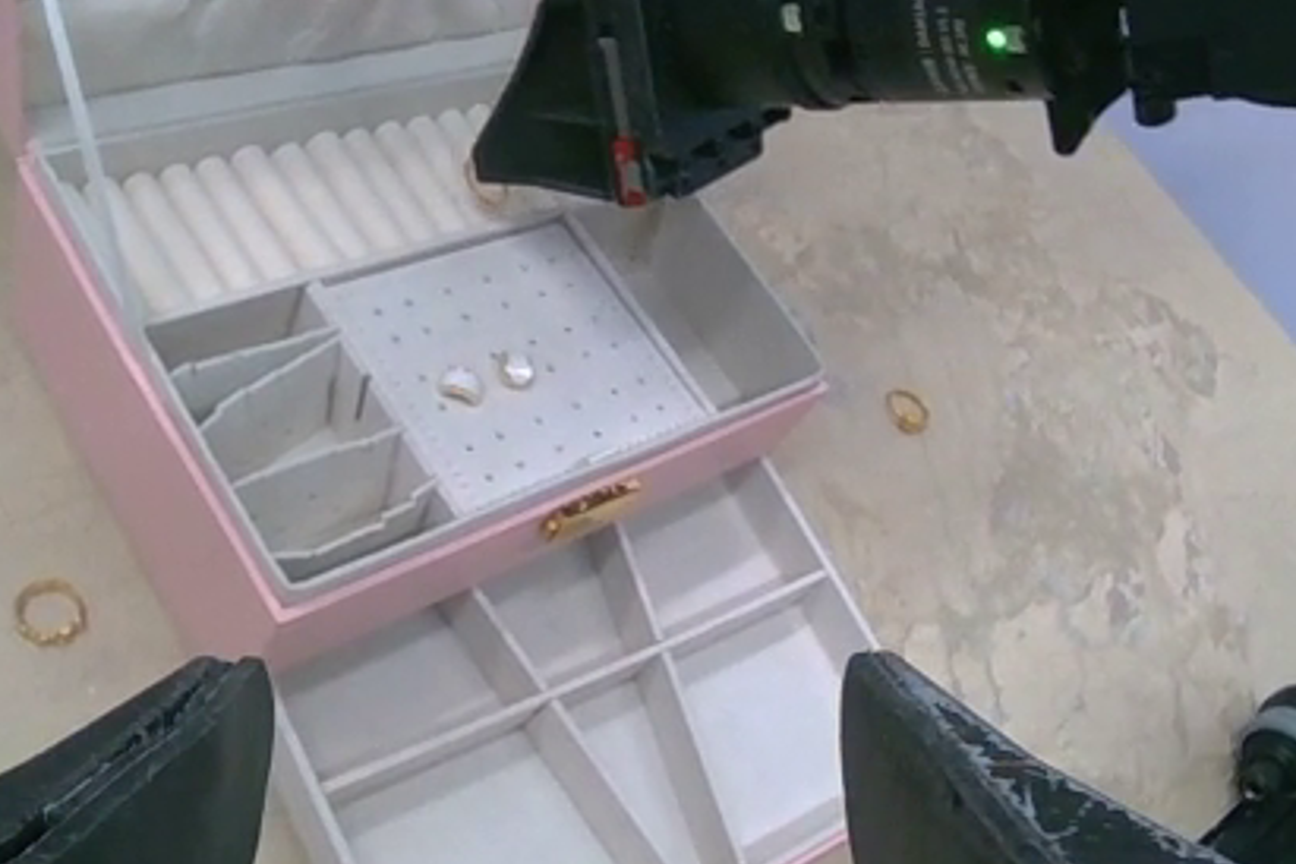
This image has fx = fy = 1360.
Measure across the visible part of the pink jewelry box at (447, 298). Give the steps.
Physical size ≈ 24.2 cm
Edge pixels: (66, 425), (707, 212)
Size in pixels = √((707 - 66)² + (425 - 212)²) = 675 px
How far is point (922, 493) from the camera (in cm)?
60.2
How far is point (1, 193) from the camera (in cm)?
49.5
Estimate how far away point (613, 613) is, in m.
0.487
